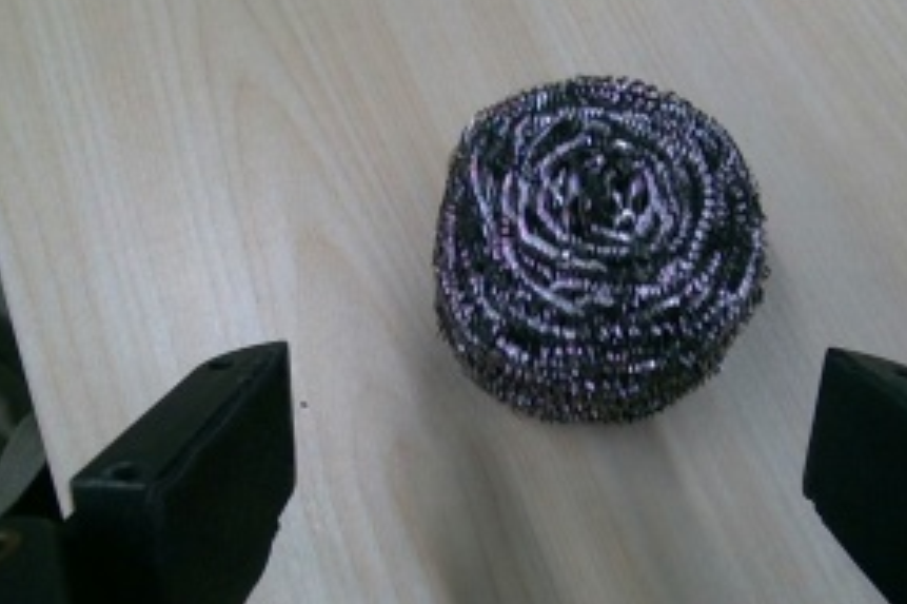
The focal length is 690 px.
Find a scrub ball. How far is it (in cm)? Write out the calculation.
Location: (602, 245)
Edges: (437, 249), (763, 249)
Span in the image = 763 - 437 = 326 px
Real span ≈ 5.3 cm
Depth = focal length * real span / span in the image = 690 * 5.3 / 326 = 11.2 cm
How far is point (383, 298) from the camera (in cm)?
15.0
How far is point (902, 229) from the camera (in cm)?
14.5
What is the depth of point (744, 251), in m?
0.110
